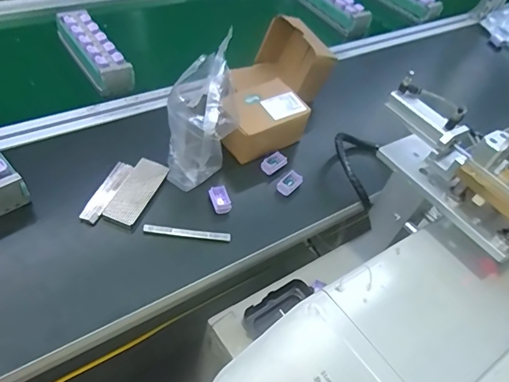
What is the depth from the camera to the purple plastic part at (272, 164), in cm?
60.3
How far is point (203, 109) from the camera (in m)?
0.50
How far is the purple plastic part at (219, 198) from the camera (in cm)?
54.7
